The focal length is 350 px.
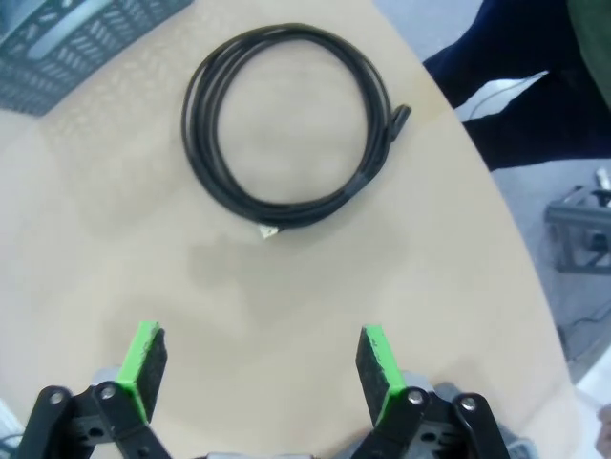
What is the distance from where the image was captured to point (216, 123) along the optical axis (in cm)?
26.6

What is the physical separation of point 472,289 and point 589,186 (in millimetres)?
1425

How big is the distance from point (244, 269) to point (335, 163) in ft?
0.374

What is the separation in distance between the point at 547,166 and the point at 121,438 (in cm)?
159.1

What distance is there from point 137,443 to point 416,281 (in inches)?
10.52

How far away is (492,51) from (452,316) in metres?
0.525

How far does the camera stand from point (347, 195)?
0.271 m

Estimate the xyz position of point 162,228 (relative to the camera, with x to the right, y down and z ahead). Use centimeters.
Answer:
(-11.9, -0.8, 27.3)

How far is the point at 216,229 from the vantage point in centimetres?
27.8

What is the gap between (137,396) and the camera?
0.301 ft

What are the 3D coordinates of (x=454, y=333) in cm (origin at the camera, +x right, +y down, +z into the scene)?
(14.3, 9.1, 30.6)

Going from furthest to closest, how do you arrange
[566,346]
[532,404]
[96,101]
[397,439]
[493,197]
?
[566,346] > [532,404] > [493,197] > [96,101] > [397,439]

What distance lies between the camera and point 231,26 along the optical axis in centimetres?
26.3

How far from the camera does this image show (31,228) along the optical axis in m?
0.261

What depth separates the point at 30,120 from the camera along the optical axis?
9.87 inches

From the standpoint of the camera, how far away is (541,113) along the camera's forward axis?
1.655 ft

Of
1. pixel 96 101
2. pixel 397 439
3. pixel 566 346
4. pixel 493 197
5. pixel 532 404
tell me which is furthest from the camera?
pixel 566 346

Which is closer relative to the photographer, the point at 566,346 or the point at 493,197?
the point at 493,197

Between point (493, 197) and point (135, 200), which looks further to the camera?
point (493, 197)

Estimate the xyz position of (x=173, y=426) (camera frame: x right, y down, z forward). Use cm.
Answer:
(-13.0, 18.3, 28.9)

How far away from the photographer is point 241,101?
0.887 ft

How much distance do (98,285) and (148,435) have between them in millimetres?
245

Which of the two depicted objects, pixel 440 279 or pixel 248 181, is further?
pixel 440 279
